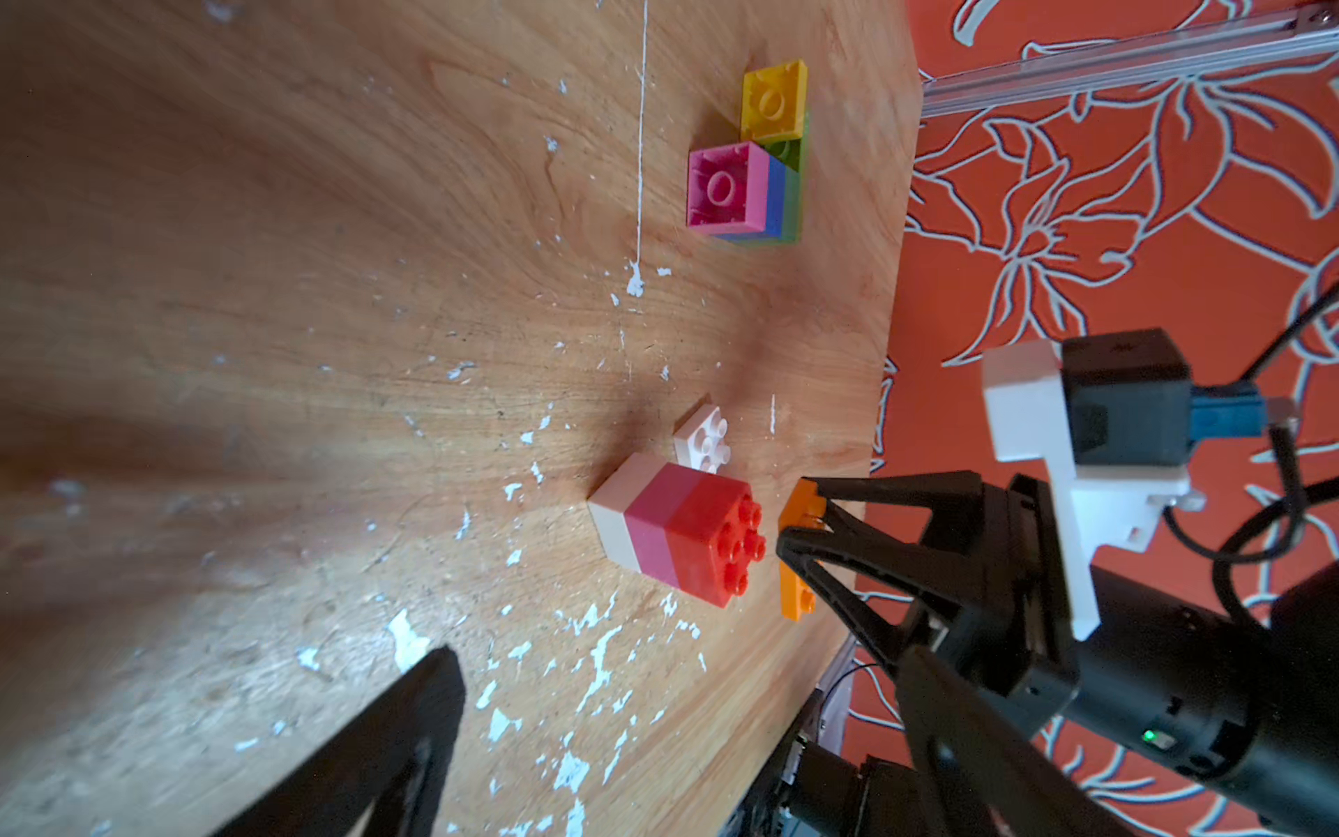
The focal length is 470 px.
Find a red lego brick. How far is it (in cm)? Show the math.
Location: (713, 536)
Edge pixels: (688, 592), (745, 483)
Apparent span = √((745 - 688)² + (592 - 483)²) = 123 px
Actual span ≈ 4.3 cm
Distance = focal length × actual span / apparent span = 470 × 4.3 / 123 = 16.4 cm
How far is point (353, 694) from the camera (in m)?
0.122
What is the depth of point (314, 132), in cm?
10.1
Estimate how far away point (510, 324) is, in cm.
14.8
